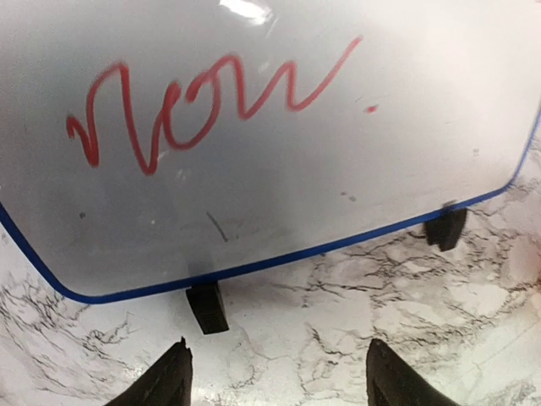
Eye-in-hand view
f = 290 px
measured depth of point x=188, y=166 = 0.091 m
3D distance between point x=475, y=306 and point x=265, y=305 = 0.162 m
distance point x=188, y=166 to point x=309, y=55 = 0.053 m
nearest to cam (point x=421, y=76|point x=96, y=63) = Point x=96, y=63
point x=375, y=91 distance to camera = 0.093 m
